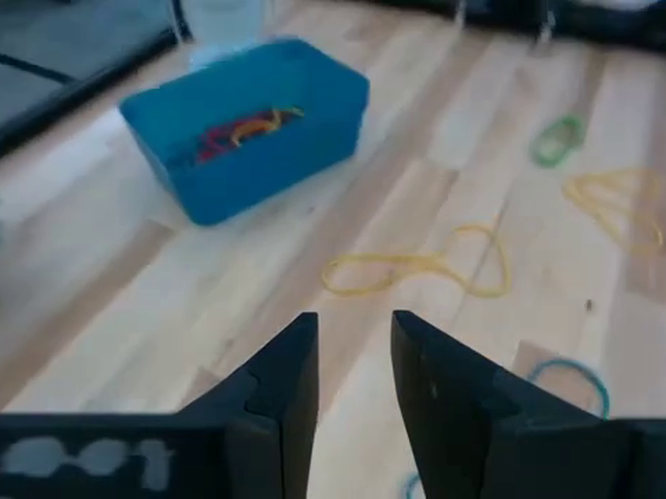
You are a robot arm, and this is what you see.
Say left or right: where is the gripper relative to the teal bin @ (279, 76) in the picture?
right
Picture the gripper moving 60 cm forward the way it points: would its fingertips end up short of the teal bin @ (279, 76)?
no
Considering only up and down in the image, which one takes the gripper toward the teal bin @ (279, 76)?
up
